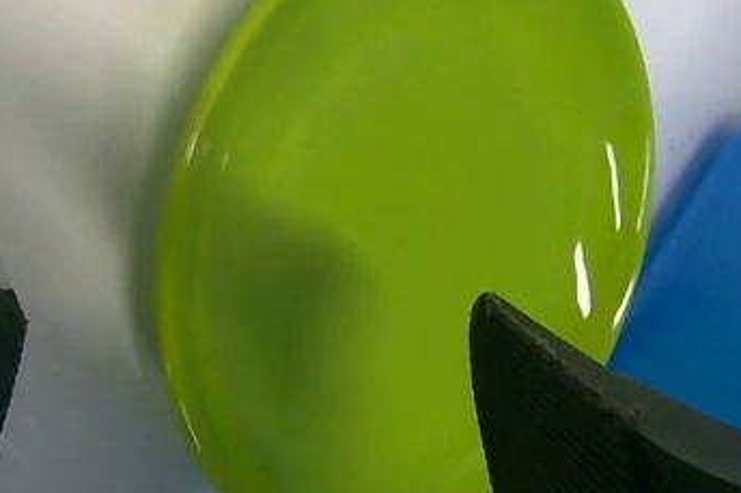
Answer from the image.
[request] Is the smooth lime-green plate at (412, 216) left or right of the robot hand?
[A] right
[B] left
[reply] A
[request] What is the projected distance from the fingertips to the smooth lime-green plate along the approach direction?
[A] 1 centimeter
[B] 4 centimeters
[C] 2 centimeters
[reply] B
